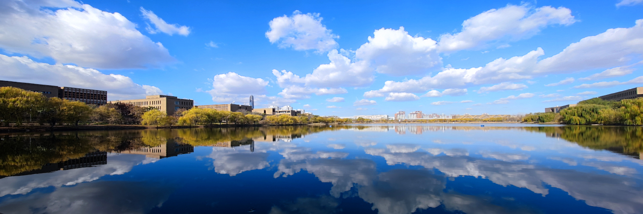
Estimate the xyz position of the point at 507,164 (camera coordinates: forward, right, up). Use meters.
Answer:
(13.30, 9.56, -2.96)

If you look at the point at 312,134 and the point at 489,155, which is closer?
the point at 489,155

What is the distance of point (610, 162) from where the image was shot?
13.6m

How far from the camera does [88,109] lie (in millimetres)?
51562

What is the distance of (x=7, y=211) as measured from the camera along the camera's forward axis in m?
6.77

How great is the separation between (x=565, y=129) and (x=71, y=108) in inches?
3692

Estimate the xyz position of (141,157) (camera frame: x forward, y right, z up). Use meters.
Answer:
(16.06, -11.14, -3.14)

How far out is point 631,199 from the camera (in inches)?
304

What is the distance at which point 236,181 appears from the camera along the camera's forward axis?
392 inches

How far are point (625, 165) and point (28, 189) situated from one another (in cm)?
2539

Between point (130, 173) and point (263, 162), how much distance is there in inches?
235

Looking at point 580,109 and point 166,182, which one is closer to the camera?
point 166,182

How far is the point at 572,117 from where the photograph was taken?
229ft

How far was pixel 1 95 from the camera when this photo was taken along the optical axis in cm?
3616

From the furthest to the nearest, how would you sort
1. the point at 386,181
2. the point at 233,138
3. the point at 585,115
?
1. the point at 585,115
2. the point at 233,138
3. the point at 386,181

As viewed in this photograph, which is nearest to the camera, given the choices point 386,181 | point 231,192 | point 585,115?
point 231,192

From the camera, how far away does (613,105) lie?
2906 inches

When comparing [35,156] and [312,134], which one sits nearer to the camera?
[35,156]

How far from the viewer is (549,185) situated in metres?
9.20

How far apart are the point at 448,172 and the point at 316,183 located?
240 inches

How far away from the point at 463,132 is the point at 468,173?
39565 millimetres

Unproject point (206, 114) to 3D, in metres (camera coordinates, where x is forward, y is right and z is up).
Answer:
(72.62, -32.35, -2.03)

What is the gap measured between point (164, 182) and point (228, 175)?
92.5 inches
